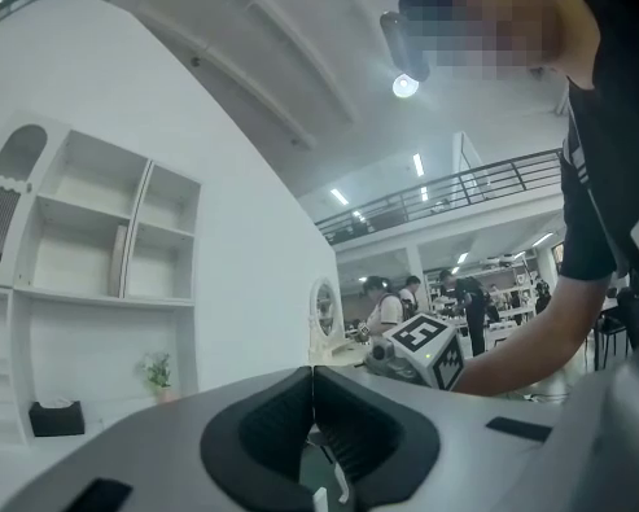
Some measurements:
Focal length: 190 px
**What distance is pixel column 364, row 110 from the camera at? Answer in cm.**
411.9 centimetres

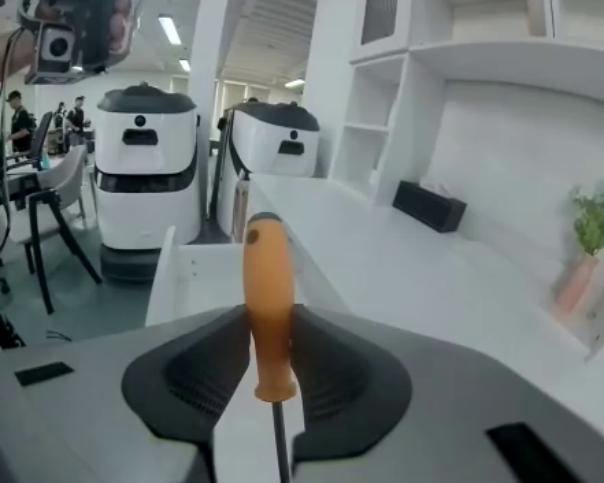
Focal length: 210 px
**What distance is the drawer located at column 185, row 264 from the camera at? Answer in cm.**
37.9 centimetres

